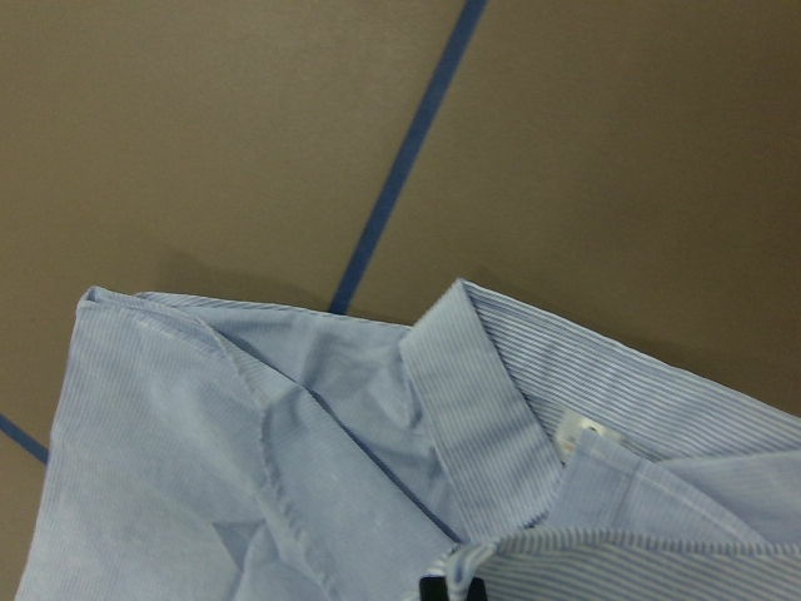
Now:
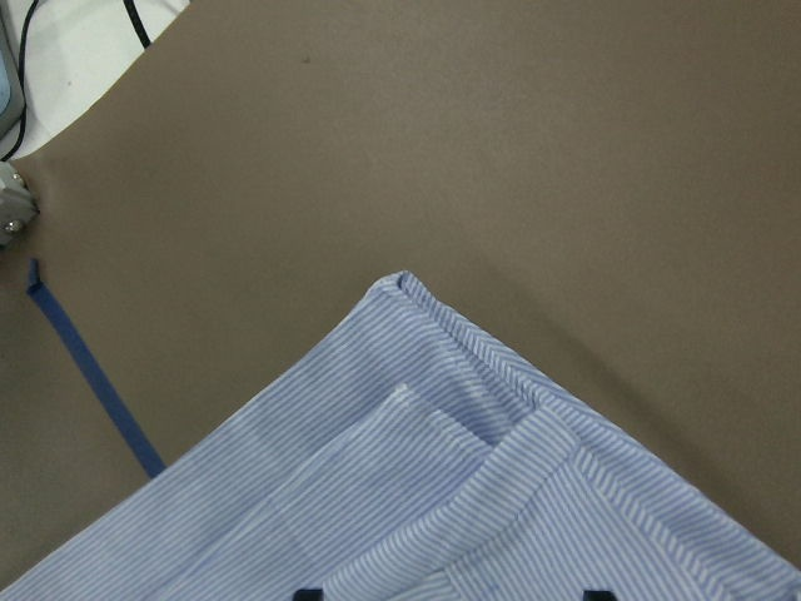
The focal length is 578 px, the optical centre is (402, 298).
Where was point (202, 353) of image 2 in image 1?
out of view
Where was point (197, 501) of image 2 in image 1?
out of view
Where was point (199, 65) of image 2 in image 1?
out of view
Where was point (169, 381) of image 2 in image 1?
out of view
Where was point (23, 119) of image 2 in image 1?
out of view
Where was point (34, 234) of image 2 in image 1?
out of view
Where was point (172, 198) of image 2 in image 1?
out of view
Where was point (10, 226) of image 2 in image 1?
out of view
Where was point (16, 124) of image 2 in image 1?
out of view
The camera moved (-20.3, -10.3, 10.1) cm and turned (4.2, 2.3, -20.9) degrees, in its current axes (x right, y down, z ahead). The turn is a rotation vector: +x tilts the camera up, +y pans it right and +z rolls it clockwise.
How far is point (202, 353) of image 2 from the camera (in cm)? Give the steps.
In image 1: out of view, so can't triangulate
Depth by eye ~ 28.1 cm
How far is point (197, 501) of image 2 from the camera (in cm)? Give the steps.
In image 1: out of view, so can't triangulate
Depth by eye ~ 26.3 cm
